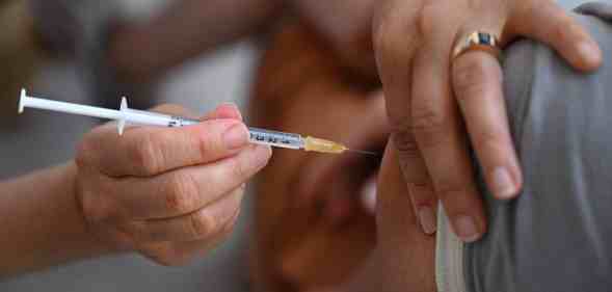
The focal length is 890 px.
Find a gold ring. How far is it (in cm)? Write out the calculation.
Pixel: (478, 44)
Edges: (455, 46), (499, 43)
Apparent span = √((499 − 455)² + (46 − 43)²) = 44 px
True span ≈ 2.0 cm
Distance from the camera = focal length × true span / apparent span = 890 × 2.0 / 44 = 40.5 cm
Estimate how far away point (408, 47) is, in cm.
44.3
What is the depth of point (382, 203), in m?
0.49
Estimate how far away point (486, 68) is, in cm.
39.4
